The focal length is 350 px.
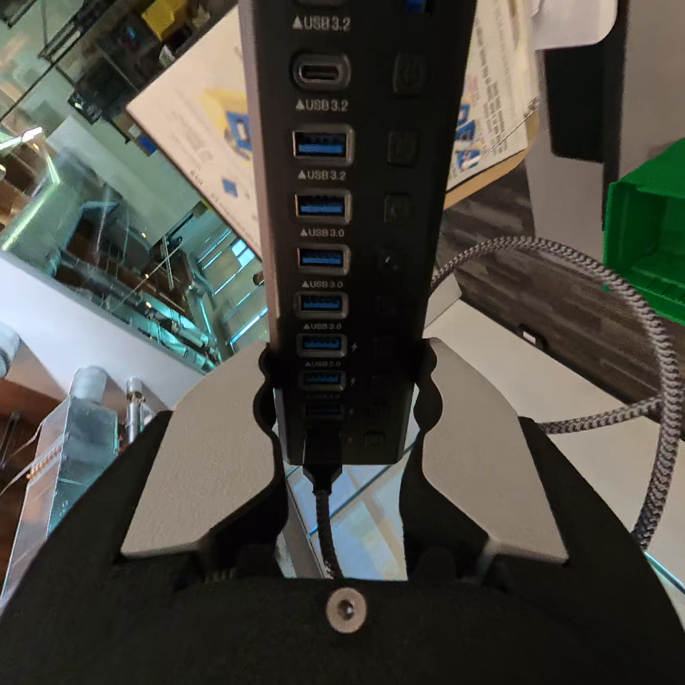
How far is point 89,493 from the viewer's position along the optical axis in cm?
6.8

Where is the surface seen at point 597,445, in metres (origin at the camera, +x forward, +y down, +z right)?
(2.389, 0.748, 1.820)

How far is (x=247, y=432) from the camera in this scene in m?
0.083

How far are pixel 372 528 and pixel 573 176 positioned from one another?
3.034 m

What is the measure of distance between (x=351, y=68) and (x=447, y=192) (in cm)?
47.2

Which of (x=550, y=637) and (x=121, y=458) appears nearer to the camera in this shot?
(x=550, y=637)

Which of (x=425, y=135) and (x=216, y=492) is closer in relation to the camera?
(x=216, y=492)

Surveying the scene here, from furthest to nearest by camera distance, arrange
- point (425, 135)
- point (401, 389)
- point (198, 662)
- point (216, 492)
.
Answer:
point (401, 389)
point (425, 135)
point (216, 492)
point (198, 662)

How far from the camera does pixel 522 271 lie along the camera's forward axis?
2476mm

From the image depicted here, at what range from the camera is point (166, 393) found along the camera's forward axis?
3.018 m

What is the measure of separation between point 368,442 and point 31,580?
0.094 m

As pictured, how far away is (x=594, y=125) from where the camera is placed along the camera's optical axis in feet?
1.751

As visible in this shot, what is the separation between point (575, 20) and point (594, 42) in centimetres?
3.7

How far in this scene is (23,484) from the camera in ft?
7.318

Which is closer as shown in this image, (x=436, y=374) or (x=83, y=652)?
(x=83, y=652)

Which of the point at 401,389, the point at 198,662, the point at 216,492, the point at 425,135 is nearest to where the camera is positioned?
the point at 198,662

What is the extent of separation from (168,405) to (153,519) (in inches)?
134.35

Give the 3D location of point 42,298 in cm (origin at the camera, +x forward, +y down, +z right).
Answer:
(230.9, -26.2, -192.2)

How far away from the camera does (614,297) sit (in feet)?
6.189

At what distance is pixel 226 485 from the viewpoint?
7.0 cm

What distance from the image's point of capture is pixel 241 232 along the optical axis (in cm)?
58.4

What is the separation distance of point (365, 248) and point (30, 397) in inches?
134.18

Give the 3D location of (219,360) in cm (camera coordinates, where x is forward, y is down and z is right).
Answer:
(451.6, 27.1, -157.7)
